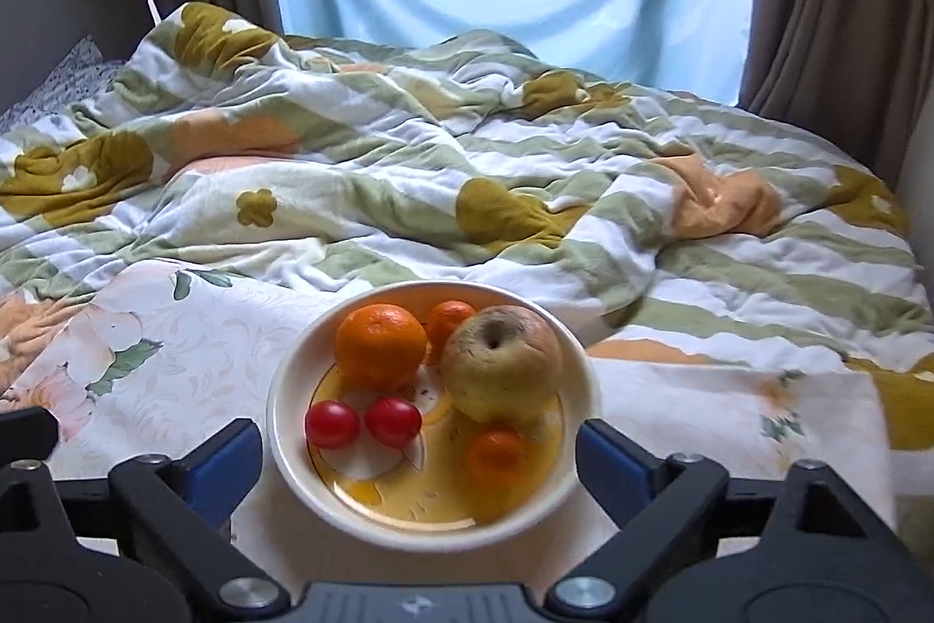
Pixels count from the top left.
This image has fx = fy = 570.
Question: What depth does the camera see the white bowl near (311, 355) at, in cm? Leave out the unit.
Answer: 36.8

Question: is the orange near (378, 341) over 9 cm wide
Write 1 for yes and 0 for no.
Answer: 0

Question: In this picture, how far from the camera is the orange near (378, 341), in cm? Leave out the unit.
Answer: 34.2

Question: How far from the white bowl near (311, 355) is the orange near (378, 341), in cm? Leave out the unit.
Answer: 5.4

